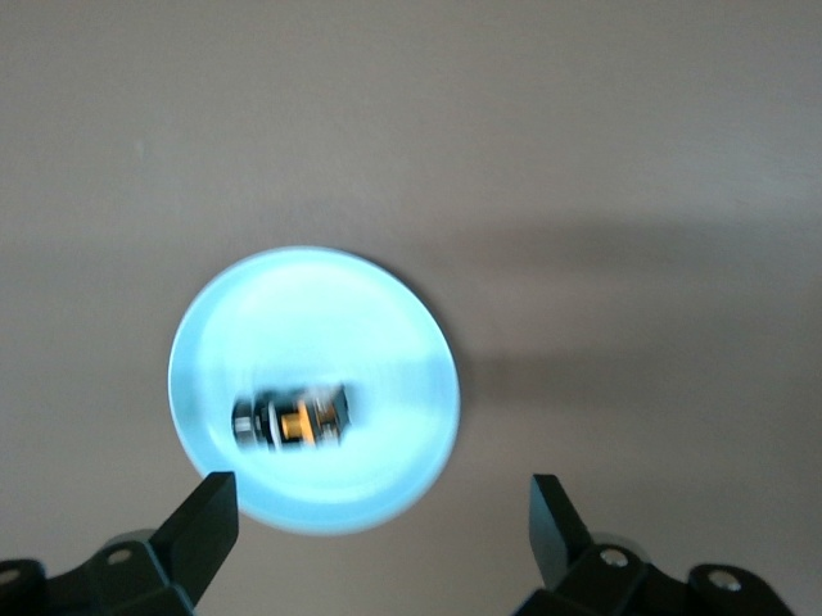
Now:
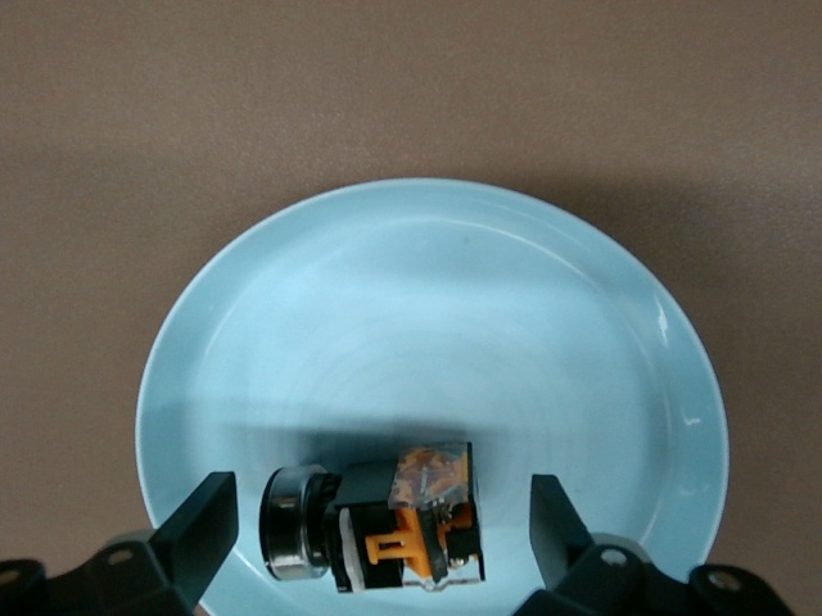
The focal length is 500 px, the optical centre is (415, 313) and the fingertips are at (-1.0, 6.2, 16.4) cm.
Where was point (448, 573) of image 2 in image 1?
[322, 441]
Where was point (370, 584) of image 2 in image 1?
[285, 448]
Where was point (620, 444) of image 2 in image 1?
[417, 383]
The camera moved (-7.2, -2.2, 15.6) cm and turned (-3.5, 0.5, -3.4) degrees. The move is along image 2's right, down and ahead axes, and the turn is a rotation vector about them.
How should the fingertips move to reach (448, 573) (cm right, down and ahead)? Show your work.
In image 1: (322, 441)
Lens distortion: small
With the camera's turn undone = (322, 441) rotated by (3.5, -0.5, 3.4) degrees = (312, 403)
Disparity in y = 403 − 573 = -170 px
Pixels from centre = 403 − 313 = 90 px
Depth = (focal length × move down − pixels from centre × move ahead) / disparity = (500 × (-2.2) − 90 × 15.6) / (-170) = (-1100 − 1404) / (-170) = -2504 / (-170) = 14.7 cm
Right of the camera = (x − centre x) × depth / focal length = (448 − 415) × 14.7 / 500 = 1.0 cm
Down from the camera = (y − centre y) × depth / focal length = (573 − 313) × 14.7 / 500 = 7.6 cm
From the fingertips = (right, down, depth) − fingertips = (1.0, 7.6, 14.7) − (-1.0, 6.2, 16.4) = (2.0, 1.4, -1.7) cm
Between the fingers? maybe
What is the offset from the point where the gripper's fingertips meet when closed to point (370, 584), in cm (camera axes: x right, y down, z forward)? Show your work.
In image 1: (285, 448)
Lens distortion: small
With the camera's turn undone = (285, 448) rotated by (3.5, -0.5, 3.4) degrees = (275, 408)
Disparity in y = 408 − 584 = -176 px
Pixels from centre = 408 − 313 = 95 px
Depth = (focal length × move down − pixels from centre × move ahead) / disparity = (500 × (-2.2) − 95 × 15.6) / (-176) = (-1100 − 1482) / (-176) = -2582 / (-176) = 14.7 cm
Right of the camera = (x − centre x) × depth / focal length = (370 − 415) × 14.7 / 500 = -1.3 cm
Down from the camera = (y − centre y) × depth / focal length = (584 − 313) × 14.7 / 500 = 8.0 cm
From the fingertips = (right, down, depth) − fingertips = (-1.3, 8.0, 14.7) − (-1.0, 6.2, 16.4) = (-0.3, 1.8, -1.7) cm
Between the fingers? maybe
